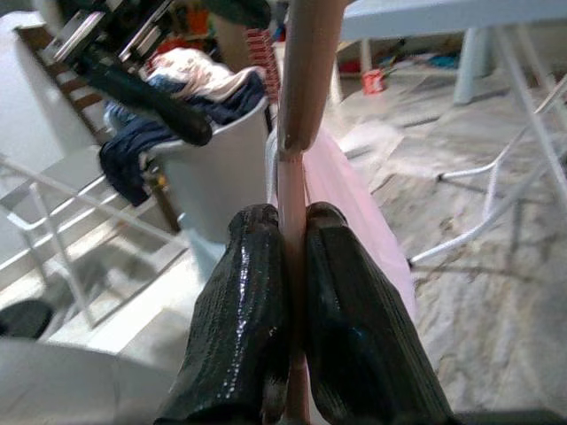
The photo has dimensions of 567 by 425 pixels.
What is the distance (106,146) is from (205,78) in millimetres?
268

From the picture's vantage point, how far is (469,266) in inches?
39.44

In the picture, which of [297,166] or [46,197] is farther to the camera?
[46,197]

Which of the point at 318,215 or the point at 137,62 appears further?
the point at 137,62

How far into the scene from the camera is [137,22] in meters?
0.22

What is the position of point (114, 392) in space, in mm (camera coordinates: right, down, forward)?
(-158, 172, 332)

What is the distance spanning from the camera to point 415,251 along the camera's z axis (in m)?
1.09

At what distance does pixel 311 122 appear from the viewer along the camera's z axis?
0.07m

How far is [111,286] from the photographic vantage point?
1324 mm

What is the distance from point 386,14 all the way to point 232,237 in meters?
0.65

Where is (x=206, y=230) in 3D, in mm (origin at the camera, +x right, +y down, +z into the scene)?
(-196, 57, 912)

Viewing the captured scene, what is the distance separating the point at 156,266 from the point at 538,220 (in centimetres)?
129.1

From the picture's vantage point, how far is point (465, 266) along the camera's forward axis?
1.01 meters

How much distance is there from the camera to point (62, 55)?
0.20 meters

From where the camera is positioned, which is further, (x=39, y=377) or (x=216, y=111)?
(x=216, y=111)

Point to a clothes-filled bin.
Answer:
(209, 168)

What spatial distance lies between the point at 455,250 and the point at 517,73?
0.53 meters

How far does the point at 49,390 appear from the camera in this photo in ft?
0.90
